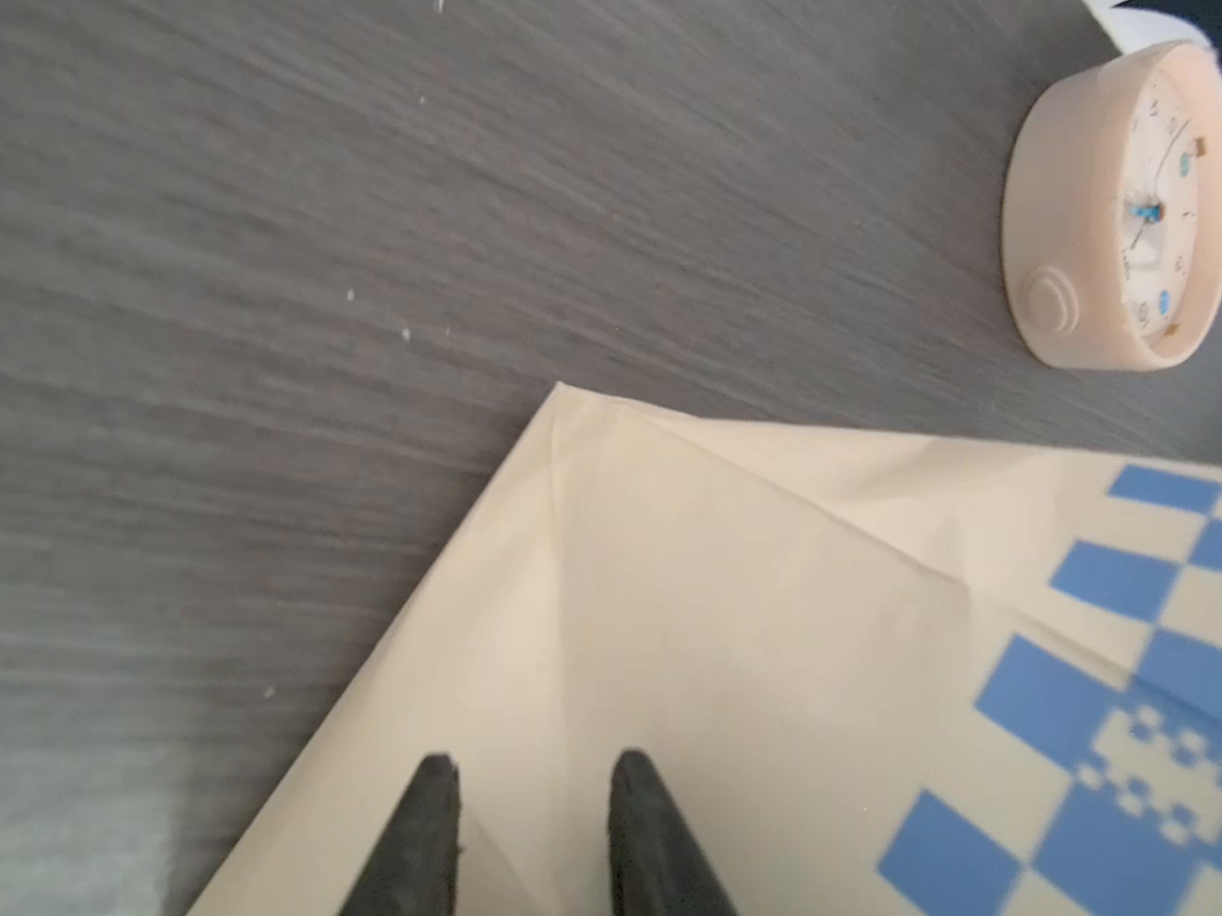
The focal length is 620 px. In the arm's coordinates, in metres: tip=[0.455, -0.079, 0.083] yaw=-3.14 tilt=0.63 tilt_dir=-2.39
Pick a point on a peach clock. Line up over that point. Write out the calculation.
Peach clock: pixel (1118, 207)
Spot straight below the gripper: (397, 648)
Offset right in the image: about 0.264 m
Offset up in the image: about 0.125 m
Image right, in the arm's axes = (cos(yaw), sin(yaw)) = (cos(-3.14), sin(-3.14)) = (-1.000, -0.002)
Image up, in the arm's axes = (-sin(yaw), cos(yaw)) = (0.002, -1.000)
Move = offset right * image right + offset up * image up = 0.264 * (-1.000, -0.002) + 0.125 * (0.002, -1.000) = (-0.264, -0.126) m
Target = tip + move = (0.455, -0.079) + (-0.264, -0.126) = (0.191, -0.205) m
Length of the move = sqrt((-0.264)^2 + (-0.126)^2) = 0.293 m
Lined up before the move (within 0.02 m)? 0.293 >= 0.02, so no
